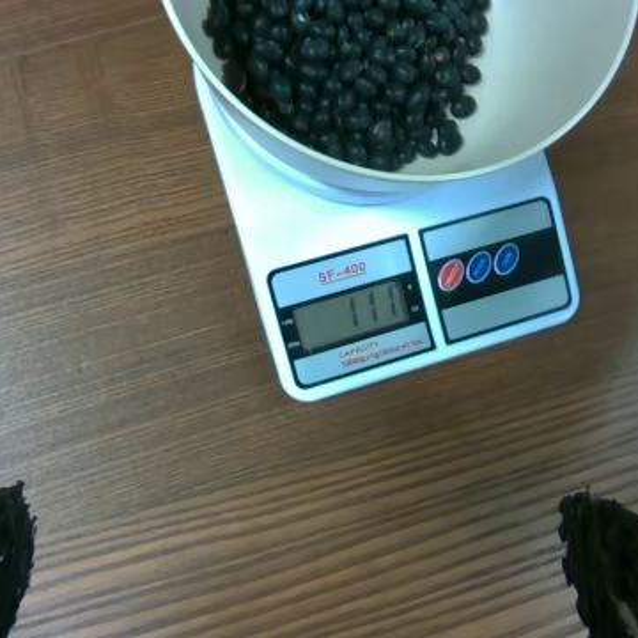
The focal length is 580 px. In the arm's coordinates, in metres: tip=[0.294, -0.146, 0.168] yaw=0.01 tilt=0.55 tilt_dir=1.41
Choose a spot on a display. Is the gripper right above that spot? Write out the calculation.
Display: pixel (367, 311)
Going straight down, the gripper lands at: (268, 422)
Offset right in the image ≈ 0.044 m
Offset up in the image ≈ 0.053 m
Image right, in the arm's axes = (cos(yaw), sin(yaw)) = (cos(0.01), sin(0.01)) = (1.000, 0.010)
Image up, in the arm's axes = (-sin(yaw), cos(yaw)) = (-0.010, 1.000)
Move = offset right · image right + offset up · image up = 0.044 · (1.000, 0.010) + 0.053 · (-0.010, 1.000) = (0.043, 0.053) m
Target = tip + move = (0.294, -0.146) + (0.043, 0.053) = (0.337, -0.093) m
Length of the move = √(0.043² + 0.053²) = 0.068 m
Lined up (within 0.02 m)? 0.068 ≥ 0.02, so no
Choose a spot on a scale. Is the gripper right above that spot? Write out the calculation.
Scale: pixel (403, 282)
Going straight down, the gripper lands at: (268, 422)
Offset right in the image ≈ 0.060 m
Offset up in the image ≈ 0.065 m
Image right, in the arm's axes = (cos(yaw), sin(yaw)) = (cos(0.01), sin(0.01)) = (1.000, 0.010)
Image up, in the arm's axes = (-sin(yaw), cos(yaw)) = (-0.010, 1.000)
Move = offset right · image right + offset up · image up = 0.060 · (1.000, 0.010) + 0.065 · (-0.010, 1.000) = (0.059, 0.066) m
Target = tip + move = (0.294, -0.146) + (0.059, 0.066) = (0.353, -0.080) m
Length of the move = √(0.059² + 0.066²) = 0.089 m
Lined up (within 0.02 m)? 0.089 ≥ 0.02, so no
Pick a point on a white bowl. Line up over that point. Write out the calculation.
White bowl: pixel (555, 41)
Going straight down, the gripper lands at: (268, 422)
Offset right in the image ≈ 0.109 m
Offset up in the image ≈ 0.156 m
Image right, in the arm's axes = (cos(yaw), sin(yaw)) = (cos(0.01), sin(0.01)) = (1.000, 0.010)
Image up, in the arm's axes = (-sin(yaw), cos(yaw)) = (-0.010, 1.000)
Move = offset right · image right + offset up · image up = 0.109 · (1.000, 0.010) + 0.156 · (-0.010, 1.000) = (0.107, 0.157) m
Target = tip + move = (0.294, -0.146) + (0.107, 0.157) = (0.401, 0.011) m
Length of the move = √(0.107² + 0.157²) = 0.190 m
Lined up to begin with (within 0.02 m)? 0.190 ≥ 0.02, so no
